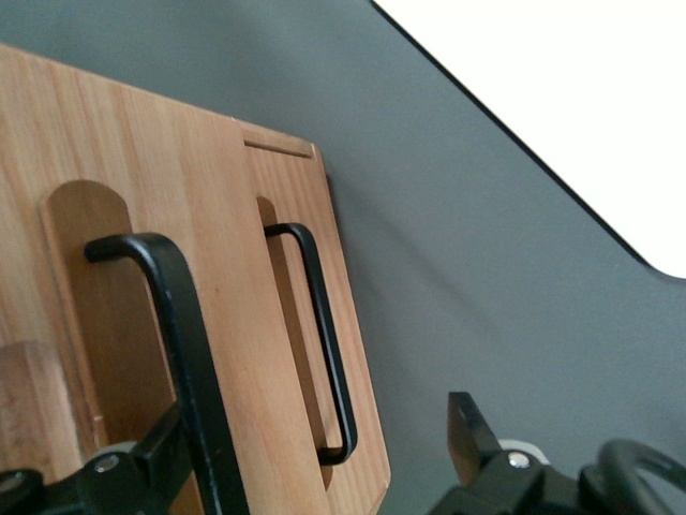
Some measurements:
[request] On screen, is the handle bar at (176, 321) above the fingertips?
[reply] Yep.
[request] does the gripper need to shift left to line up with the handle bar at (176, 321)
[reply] Yep.
